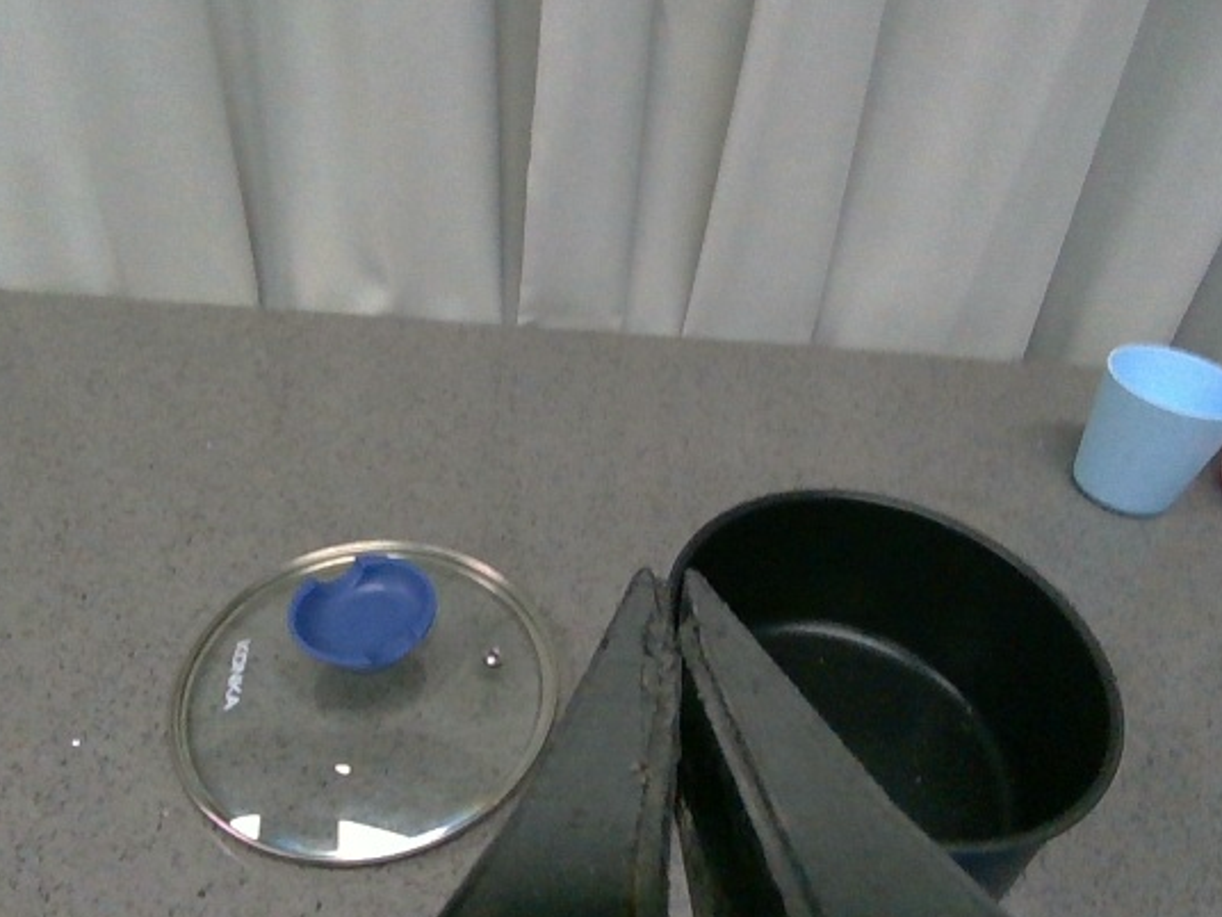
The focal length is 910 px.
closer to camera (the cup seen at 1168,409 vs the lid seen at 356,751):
lid
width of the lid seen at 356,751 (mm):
169
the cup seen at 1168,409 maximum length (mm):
103
